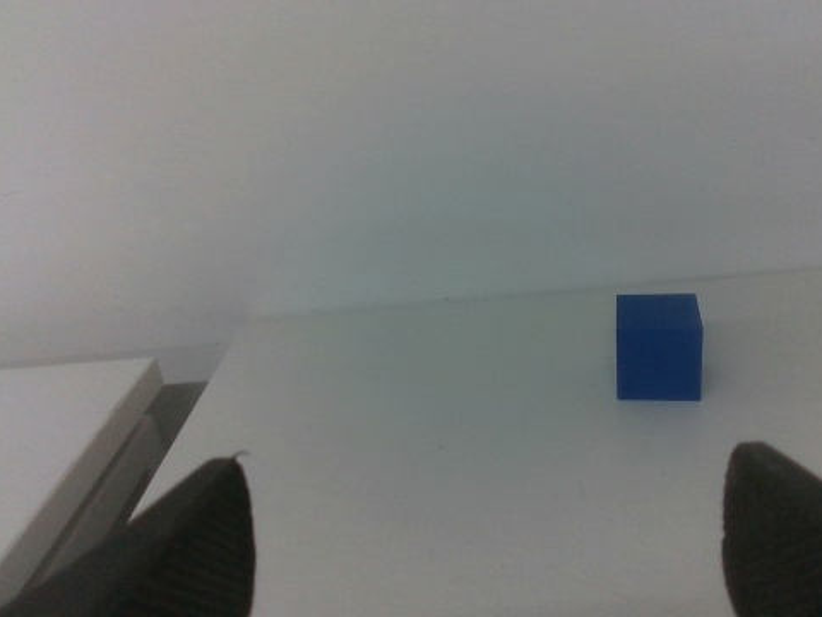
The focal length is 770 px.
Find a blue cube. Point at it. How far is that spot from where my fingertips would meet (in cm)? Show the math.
Where the fingertips would meet: pixel (495, 499), depth ≈ 11.9 cm
Blue cube: pixel (658, 319), depth ≈ 47.7 cm
Forward = object depth - fingertip depth = 47.7 - 11.9 = 35.8 cm
Right of the fingertips ≈ 11.2 cm
Down from the fingertips ≈ -2.4 cm
Total distance = √(forward² + right² + down²) = √(35.8² + 11.2² + (-2.4)²) = 37.6 cm
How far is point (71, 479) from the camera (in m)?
0.484
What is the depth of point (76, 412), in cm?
55.5
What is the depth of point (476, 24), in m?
0.573
